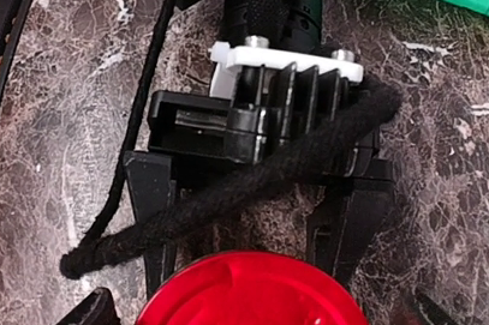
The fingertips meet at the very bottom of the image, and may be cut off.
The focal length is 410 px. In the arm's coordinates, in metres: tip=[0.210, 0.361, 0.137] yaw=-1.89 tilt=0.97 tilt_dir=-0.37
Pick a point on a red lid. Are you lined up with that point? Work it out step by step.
Red lid: at (254, 322)
Spot straight below the gripper: (255, 312)
Error right in the image ~ -0.001 m
Error up in the image ~ -0.003 m
Image right, in the arm's axes = (cos(yaw), sin(yaw)) = (cos(-1.89), sin(-1.89)) = (-0.314, -0.949)
Image up, in the arm's axes = (-sin(yaw), cos(yaw)) = (0.949, -0.314)
Move = error right * image right + error up * image up = -0.001 * (-0.314, -0.949) + (-0.003) * (0.949, -0.314) = (-0.003, 0.002) m
Goal = tip + move = (0.210, 0.361) + (-0.003, 0.002) = (0.207, 0.363) m
Distance to move = sqrt((-0.003)**2 + 0.002**2) = 0.004 m
Lined up (within 0.02 m)? 0.004 < 0.02, so yes
